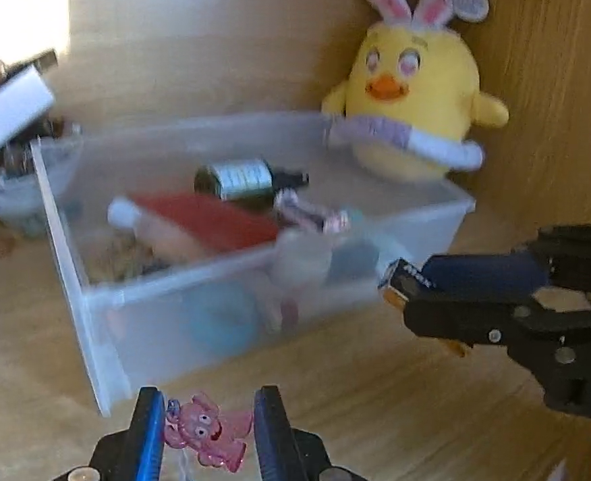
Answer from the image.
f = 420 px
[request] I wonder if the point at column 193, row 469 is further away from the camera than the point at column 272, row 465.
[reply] Yes.
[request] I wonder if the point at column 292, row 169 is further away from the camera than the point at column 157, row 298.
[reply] Yes.
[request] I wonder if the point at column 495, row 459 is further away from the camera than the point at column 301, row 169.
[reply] No.
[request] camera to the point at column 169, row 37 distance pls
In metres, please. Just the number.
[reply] 0.341
